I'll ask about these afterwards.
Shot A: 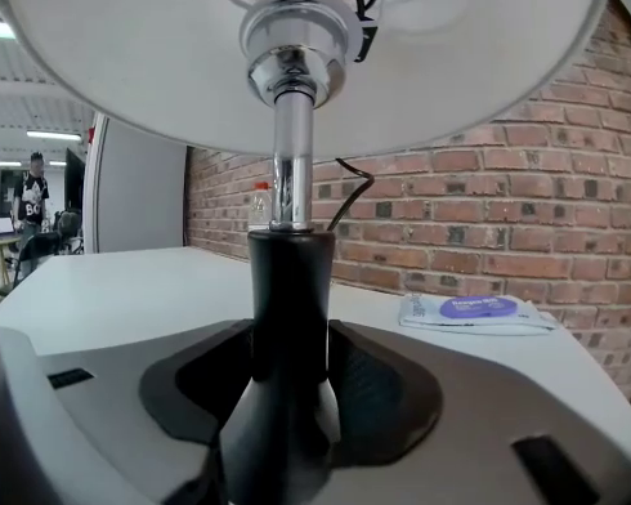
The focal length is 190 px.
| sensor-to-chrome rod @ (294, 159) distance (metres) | 0.058 |
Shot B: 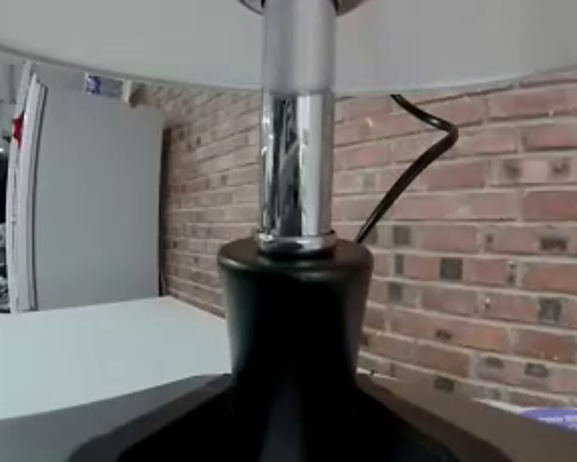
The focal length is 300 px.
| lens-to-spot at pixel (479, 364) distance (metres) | 0.466 |
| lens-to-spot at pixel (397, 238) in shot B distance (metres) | 0.583 |
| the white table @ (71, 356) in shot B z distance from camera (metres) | 0.489 |
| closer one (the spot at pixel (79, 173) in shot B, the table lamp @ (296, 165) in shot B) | table lamp @ (296, 165) in shot B |
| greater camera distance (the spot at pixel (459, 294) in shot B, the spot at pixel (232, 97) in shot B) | spot at pixel (232, 97) in shot B |
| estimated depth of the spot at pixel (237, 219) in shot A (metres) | 0.806 |
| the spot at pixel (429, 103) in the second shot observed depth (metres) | 0.528 |
